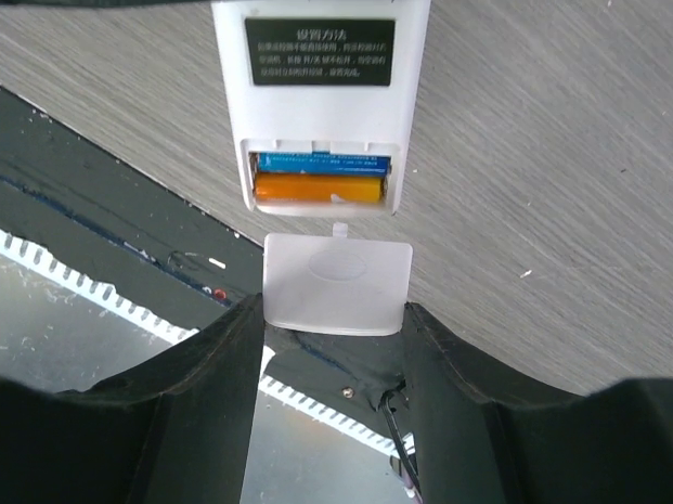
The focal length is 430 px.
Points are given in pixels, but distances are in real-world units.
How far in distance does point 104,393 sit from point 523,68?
24.5 cm

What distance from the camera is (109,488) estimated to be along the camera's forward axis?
0.172ft

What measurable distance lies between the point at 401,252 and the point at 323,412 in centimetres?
28.3

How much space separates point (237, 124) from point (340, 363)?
0.264m

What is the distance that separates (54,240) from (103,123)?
10.3cm

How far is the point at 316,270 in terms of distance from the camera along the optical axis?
142mm

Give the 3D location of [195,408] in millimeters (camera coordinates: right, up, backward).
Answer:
(-24, -26, -72)

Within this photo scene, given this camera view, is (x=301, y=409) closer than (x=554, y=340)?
No

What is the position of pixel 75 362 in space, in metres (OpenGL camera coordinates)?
(-0.230, -0.097, -0.372)

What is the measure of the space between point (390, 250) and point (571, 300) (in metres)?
0.225

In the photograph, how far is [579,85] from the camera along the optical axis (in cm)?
22.9

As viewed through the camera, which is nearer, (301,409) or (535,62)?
(535,62)

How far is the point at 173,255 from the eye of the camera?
0.308m

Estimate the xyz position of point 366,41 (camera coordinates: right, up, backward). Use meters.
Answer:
(0.007, 0.052, -0.104)

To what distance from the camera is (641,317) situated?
0.305 m

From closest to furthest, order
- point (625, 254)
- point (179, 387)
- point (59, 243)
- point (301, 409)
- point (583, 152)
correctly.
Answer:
point (179, 387) → point (583, 152) → point (625, 254) → point (59, 243) → point (301, 409)

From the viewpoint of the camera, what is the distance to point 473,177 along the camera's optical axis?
261 mm

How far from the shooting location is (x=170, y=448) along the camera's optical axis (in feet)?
0.203

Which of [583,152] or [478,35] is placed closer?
[478,35]

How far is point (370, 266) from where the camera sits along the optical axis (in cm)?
14.1

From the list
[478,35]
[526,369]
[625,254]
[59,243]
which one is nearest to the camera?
[478,35]

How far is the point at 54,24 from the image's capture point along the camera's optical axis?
9.23 inches

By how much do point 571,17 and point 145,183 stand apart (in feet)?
0.870
